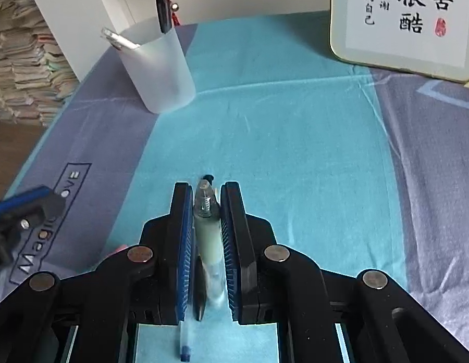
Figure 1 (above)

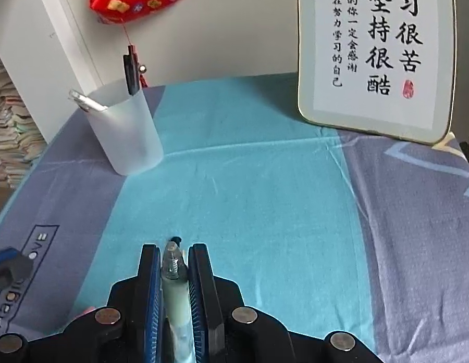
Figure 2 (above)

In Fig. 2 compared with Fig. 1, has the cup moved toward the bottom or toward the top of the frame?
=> toward the bottom
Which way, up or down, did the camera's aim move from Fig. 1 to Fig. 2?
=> up
